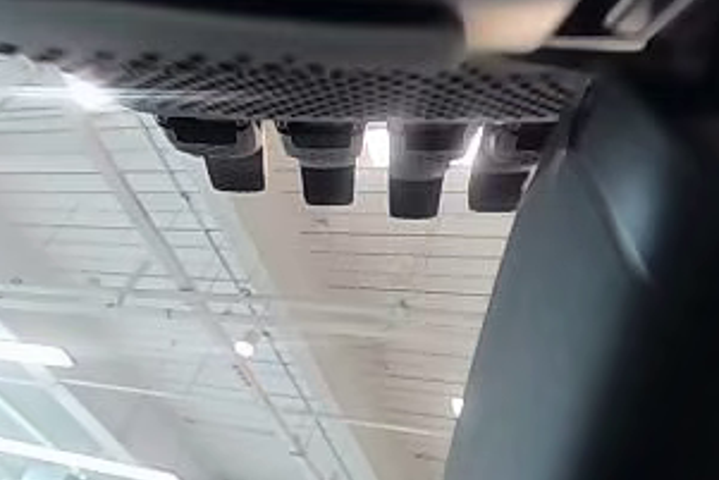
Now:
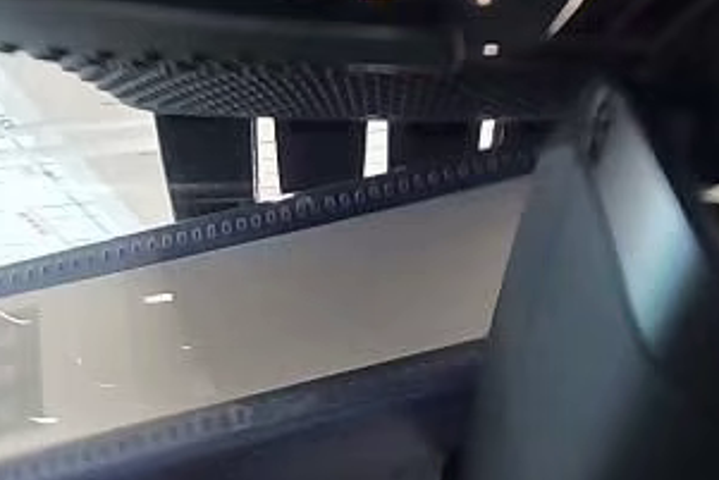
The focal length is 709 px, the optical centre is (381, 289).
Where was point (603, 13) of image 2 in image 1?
on the gripper
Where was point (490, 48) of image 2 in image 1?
on the gripper
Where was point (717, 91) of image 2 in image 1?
on the gripper
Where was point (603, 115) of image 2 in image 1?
on the gripper
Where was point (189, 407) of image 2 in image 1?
out of view
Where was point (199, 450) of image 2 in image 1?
out of view
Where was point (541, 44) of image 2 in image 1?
on the gripper
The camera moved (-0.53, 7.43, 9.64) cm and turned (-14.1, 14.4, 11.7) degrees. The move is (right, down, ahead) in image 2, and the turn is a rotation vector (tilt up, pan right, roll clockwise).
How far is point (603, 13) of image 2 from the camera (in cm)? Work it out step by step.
Match in image 1: it moves with the camera, so can't triangulate
Depth ≈ 4.7 cm
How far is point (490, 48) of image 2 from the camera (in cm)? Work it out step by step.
Match in image 1: it moves with the camera, so can't triangulate
Depth ≈ 5.0 cm
